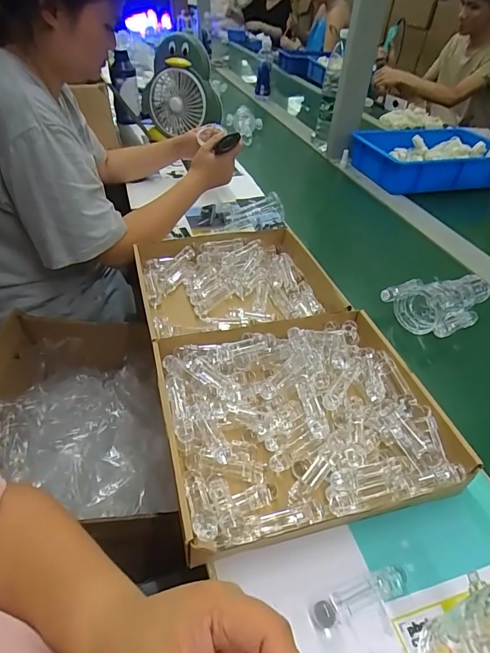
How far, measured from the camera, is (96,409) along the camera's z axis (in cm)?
72.6

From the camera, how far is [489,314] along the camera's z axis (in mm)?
798

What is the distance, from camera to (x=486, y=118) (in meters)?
2.066

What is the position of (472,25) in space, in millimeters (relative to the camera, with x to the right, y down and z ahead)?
(1015, -1344, 1848)

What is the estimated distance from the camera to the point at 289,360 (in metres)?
0.569

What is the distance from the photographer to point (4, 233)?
737 millimetres

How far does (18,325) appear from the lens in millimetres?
813

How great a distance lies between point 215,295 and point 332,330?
0.674 ft

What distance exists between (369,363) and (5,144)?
24.89 inches

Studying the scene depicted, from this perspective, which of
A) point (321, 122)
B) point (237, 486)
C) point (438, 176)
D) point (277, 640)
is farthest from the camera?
point (321, 122)

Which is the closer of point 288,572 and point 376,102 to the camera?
point 288,572

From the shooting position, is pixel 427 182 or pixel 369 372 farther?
pixel 427 182

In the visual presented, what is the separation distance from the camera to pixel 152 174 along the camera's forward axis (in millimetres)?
1092

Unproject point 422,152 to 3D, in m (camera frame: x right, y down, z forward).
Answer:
(0.544, -0.533, 1.267)

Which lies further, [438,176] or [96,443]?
[438,176]

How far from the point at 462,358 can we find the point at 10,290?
0.939 meters

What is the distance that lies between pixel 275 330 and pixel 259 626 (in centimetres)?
42.5

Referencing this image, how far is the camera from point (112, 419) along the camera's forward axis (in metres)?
0.726

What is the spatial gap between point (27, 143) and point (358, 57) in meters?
0.968

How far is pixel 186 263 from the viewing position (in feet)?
2.467

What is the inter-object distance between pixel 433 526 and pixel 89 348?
0.672 meters

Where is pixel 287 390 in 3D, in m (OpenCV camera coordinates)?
(0.056, 0.085, 0.542)

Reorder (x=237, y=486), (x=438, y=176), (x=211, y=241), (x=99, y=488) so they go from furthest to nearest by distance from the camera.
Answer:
1. (x=438, y=176)
2. (x=211, y=241)
3. (x=99, y=488)
4. (x=237, y=486)
